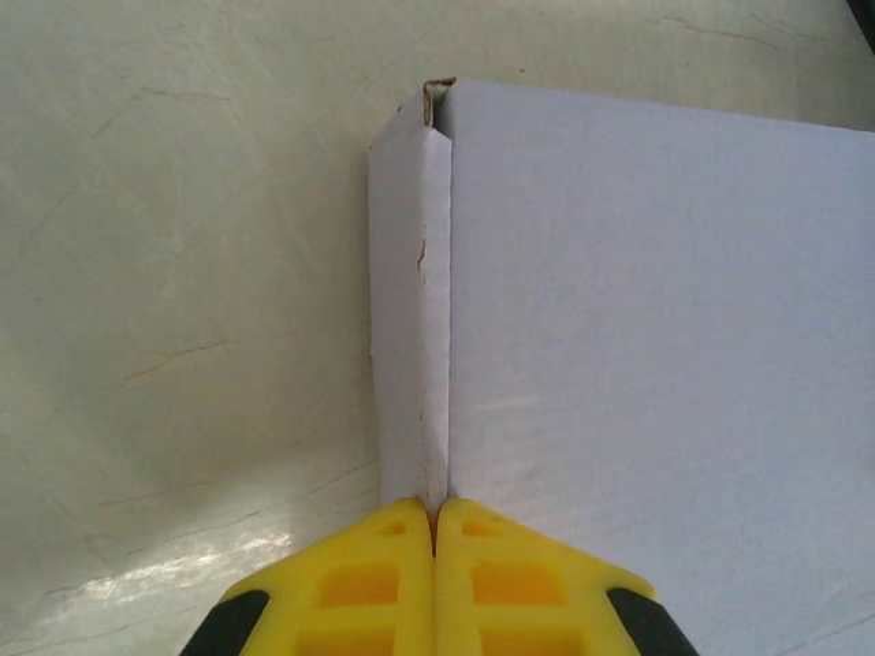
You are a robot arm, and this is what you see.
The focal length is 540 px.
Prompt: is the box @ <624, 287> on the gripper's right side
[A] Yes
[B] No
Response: A

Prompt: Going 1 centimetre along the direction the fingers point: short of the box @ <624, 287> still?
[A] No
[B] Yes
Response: B

